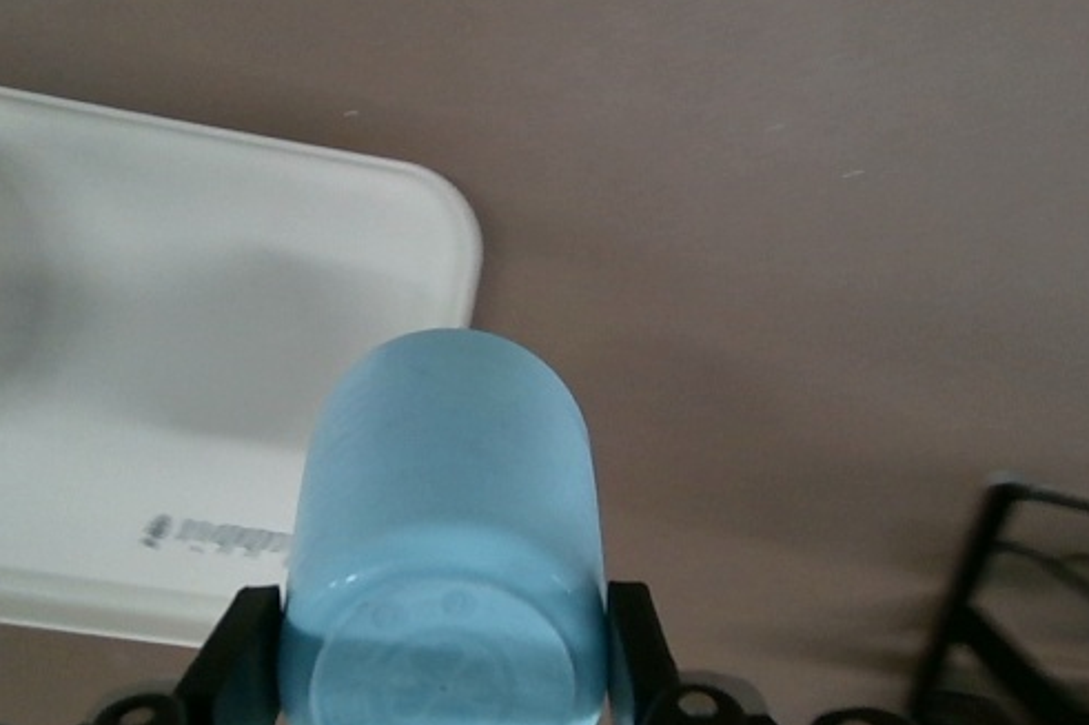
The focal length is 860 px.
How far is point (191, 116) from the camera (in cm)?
32.1
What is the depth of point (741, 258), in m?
0.349
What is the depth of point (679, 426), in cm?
36.6
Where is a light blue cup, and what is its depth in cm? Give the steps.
Pixel: (444, 604)
Edge pixels: (289, 574), (602, 574)
Apparent size = 602 − 289 = 313 px
Real size ≈ 5.3 cm
Distance from the camera = focal length × real size ÷ apparent size = 860 × 5.3 ÷ 313 = 14.6 cm
